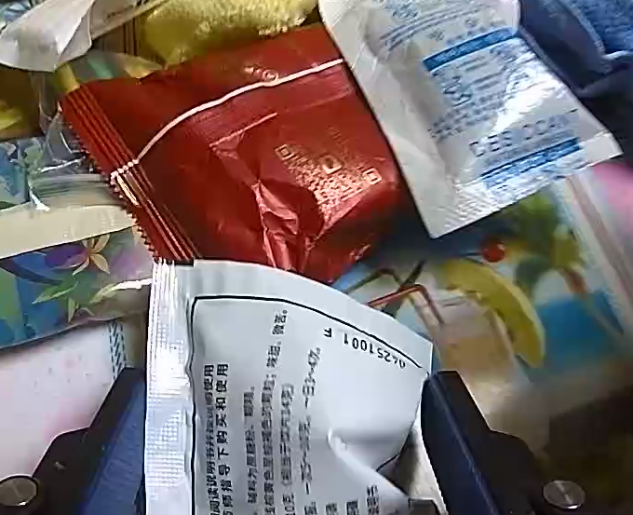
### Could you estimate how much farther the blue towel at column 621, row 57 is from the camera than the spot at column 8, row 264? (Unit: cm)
about 5.3 cm

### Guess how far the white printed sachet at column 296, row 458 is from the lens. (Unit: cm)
about 10.1 cm

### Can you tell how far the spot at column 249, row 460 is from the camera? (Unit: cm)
about 10.1 cm

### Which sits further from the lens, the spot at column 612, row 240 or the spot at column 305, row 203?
the spot at column 612, row 240

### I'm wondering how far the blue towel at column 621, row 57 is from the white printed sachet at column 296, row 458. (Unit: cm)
about 17.5 cm

